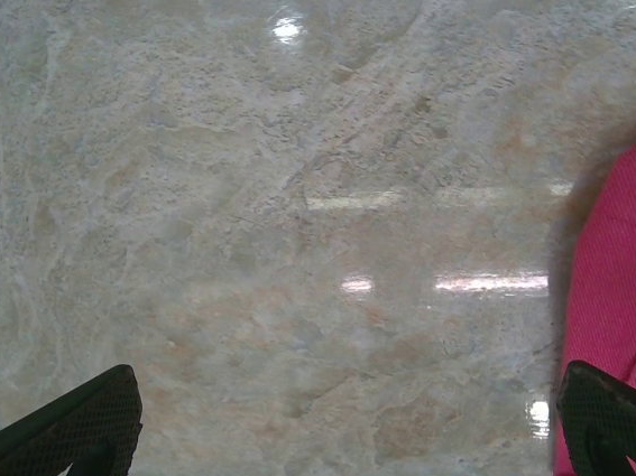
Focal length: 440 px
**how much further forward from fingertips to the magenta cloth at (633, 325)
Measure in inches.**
3.2 inches

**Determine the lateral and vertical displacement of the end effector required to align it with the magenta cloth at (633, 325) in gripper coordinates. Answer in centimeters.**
12.3 centimeters right / 4.6 centimeters down

